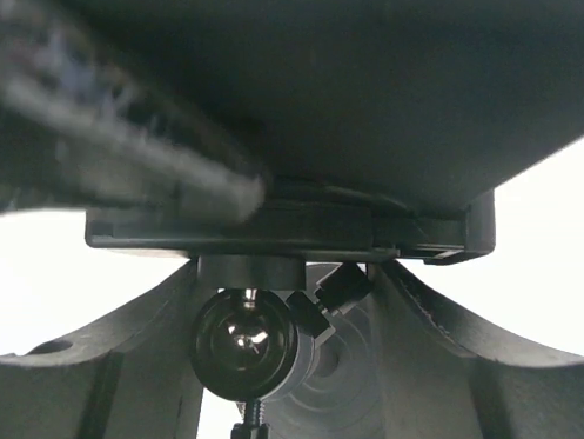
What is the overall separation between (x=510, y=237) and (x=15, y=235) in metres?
0.34

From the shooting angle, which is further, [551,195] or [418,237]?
[551,195]

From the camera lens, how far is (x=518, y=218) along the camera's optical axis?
0.28 m

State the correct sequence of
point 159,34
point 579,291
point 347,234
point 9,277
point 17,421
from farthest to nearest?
point 9,277
point 579,291
point 347,234
point 159,34
point 17,421

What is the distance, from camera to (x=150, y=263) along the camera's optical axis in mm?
307

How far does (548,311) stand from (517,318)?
17mm

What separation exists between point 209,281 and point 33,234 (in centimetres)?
27.2

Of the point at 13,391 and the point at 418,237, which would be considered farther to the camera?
the point at 418,237

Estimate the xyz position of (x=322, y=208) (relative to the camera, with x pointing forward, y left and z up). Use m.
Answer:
(0.103, -0.007, 0.002)

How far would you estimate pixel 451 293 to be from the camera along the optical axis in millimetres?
268

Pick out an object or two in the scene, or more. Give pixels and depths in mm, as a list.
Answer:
- holder (295,232): 102 mm

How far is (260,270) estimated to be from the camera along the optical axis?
0.11m

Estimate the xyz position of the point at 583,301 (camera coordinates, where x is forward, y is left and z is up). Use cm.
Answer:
(25.5, -16.4, -4.6)

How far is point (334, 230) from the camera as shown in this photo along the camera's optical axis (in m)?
0.10

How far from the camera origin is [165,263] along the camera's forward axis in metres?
0.30

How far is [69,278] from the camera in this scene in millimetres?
314

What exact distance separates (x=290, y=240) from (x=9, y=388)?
72mm

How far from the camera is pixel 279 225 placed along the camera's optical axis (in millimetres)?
102
